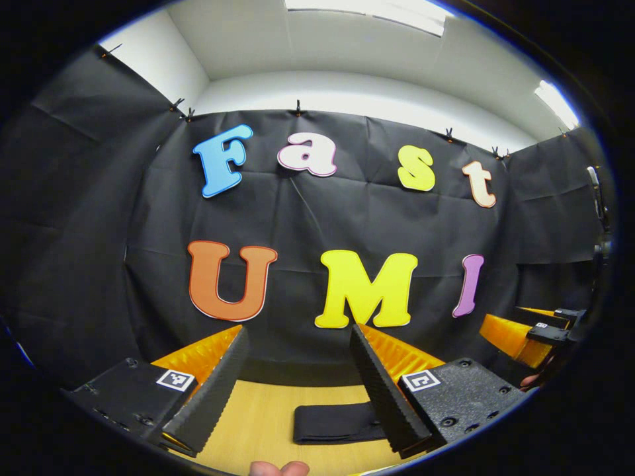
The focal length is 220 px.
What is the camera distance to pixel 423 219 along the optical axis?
688 mm

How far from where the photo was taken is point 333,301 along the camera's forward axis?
0.609 meters

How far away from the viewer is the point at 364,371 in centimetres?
9.9

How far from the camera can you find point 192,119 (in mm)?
719

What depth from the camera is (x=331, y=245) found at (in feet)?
2.106

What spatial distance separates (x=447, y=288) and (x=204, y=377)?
2.542ft

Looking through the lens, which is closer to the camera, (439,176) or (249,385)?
(249,385)

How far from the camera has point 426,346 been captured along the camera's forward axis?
59.5 centimetres

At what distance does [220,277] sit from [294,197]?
376mm

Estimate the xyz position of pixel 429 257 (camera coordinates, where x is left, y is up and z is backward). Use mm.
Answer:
(-387, -74, -654)

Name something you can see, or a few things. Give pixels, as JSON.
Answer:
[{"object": "pale wooden table", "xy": [260, 423]}]

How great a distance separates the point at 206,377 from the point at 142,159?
94.6 cm

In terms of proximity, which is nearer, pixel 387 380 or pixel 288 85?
pixel 387 380

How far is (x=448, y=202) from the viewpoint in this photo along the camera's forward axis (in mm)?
718

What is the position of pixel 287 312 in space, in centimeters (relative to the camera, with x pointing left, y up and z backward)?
(8.9, -25.5, -59.8)

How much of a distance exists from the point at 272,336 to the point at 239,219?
43.8 centimetres

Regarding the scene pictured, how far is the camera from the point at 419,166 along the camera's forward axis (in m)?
0.740
